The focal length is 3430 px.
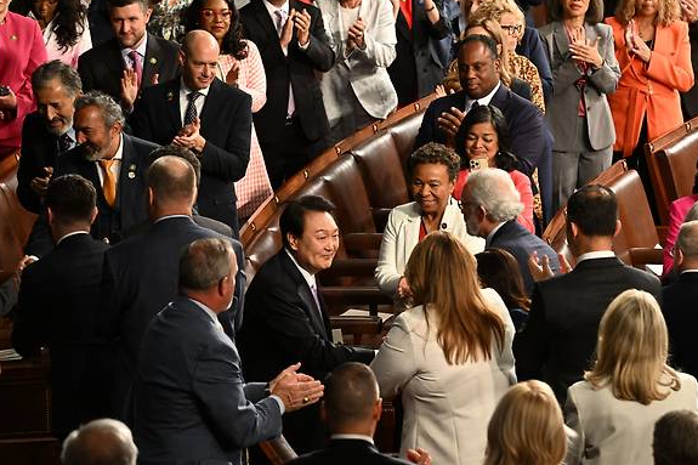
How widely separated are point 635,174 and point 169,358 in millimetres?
9518

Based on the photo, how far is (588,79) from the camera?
20692 mm

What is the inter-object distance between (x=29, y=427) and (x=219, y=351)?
5.08 meters

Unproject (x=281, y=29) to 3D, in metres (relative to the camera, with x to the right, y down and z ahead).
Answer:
(-0.39, -1.16, 19.58)

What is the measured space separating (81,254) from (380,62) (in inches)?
304

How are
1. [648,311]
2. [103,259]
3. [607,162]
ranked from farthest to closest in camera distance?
[607,162], [103,259], [648,311]

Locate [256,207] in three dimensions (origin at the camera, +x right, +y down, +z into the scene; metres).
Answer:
(-0.50, -0.14, 18.53)

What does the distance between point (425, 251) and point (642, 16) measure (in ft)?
34.5

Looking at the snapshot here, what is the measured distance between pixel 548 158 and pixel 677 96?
4355mm

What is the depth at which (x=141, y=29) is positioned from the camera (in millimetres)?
17807

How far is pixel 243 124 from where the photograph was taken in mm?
16435

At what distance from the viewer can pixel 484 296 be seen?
1155 centimetres

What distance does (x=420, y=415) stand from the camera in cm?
1134

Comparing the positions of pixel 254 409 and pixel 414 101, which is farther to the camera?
pixel 414 101

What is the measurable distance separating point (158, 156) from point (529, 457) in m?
4.76

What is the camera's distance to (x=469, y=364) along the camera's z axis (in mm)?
11260

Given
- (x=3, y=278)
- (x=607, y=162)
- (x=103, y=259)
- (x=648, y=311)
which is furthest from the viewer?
(x=607, y=162)

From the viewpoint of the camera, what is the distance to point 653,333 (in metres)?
10.6

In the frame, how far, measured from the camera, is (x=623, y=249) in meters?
19.0

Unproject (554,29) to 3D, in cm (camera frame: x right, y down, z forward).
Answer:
(125, -123, 2083)

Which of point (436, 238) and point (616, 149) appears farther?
point (616, 149)

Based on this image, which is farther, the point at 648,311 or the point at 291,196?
the point at 291,196

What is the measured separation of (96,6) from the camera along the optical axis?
20.6m
